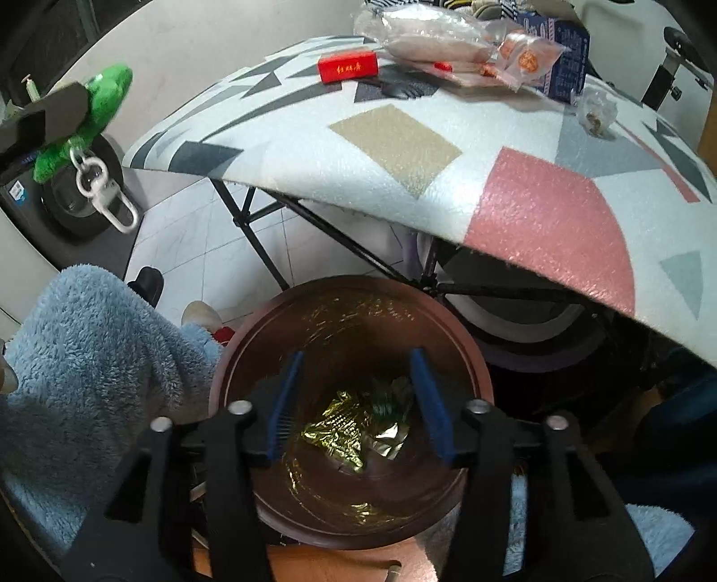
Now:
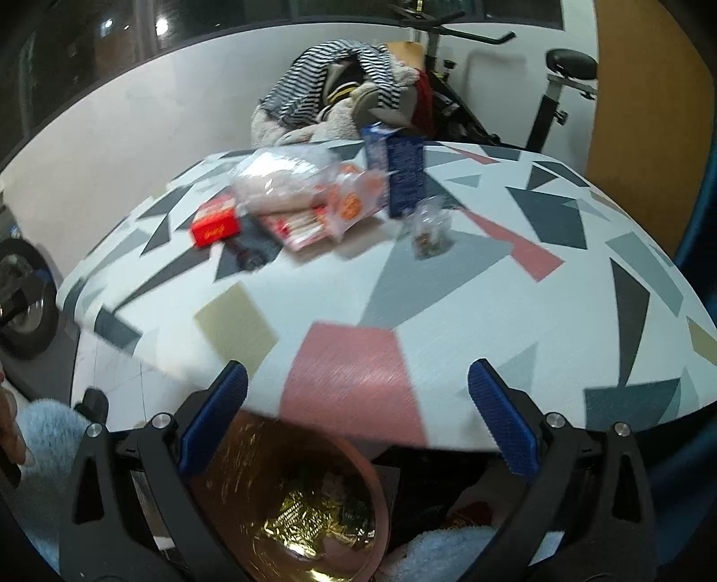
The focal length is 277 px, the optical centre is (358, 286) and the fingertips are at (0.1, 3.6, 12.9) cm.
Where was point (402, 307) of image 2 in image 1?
[591, 165]
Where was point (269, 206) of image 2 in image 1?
[425, 49]
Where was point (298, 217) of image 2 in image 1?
[458, 65]
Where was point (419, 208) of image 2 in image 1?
[587, 92]
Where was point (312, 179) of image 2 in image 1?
[474, 34]
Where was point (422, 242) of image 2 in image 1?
[594, 120]
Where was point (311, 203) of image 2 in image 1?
[474, 57]
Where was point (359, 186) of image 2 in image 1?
[535, 48]
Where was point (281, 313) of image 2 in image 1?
[457, 132]
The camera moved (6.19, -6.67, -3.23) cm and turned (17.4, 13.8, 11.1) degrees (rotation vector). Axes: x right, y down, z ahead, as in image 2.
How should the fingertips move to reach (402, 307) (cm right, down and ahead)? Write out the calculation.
Match in image 1: (591, 165)
Lens distortion: too large to triangulate
Estimated depth ≈ 18.3 cm
Right of the camera = (x − centre x) × depth / focal length = (402 − 358) × 18.3 / 277 = 2.9 cm
Down from the camera = (y − centre y) × depth / focal length = (307 − 286) × 18.3 / 277 = 1.4 cm
Offset = (right, down, depth) − fingertips = (2.9, 1.4, 18.3) − (0.1, 3.6, 12.9) = (2.8, -2.2, 5.4) cm
If I closed now, would that point be between the fingertips? no
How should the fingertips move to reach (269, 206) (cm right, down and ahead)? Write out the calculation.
Match in image 1: (425, 49)
Lens distortion: too large to triangulate
Estimated depth ≈ 25.2 cm
Right of the camera ≈ -8.7 cm
Down from the camera ≈ -7.9 cm
Offset = (right, down, depth) − fingertips = (-8.7, -7.9, 25.2) − (0.1, 3.6, 12.9) = (-8.8, -11.5, 12.3) cm
If I closed now, would that point be between the fingertips? no
